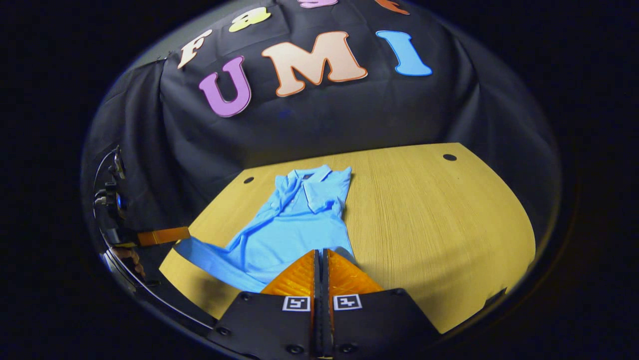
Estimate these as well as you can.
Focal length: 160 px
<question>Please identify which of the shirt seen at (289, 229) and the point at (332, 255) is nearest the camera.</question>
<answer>point at (332, 255)</answer>
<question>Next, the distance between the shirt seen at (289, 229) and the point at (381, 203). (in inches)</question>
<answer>8.7</answer>
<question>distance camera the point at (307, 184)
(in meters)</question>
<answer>0.520</answer>
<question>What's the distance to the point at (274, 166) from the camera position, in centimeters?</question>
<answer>73.1</answer>
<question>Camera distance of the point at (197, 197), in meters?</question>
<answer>0.872</answer>
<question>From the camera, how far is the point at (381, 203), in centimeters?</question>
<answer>35.0</answer>
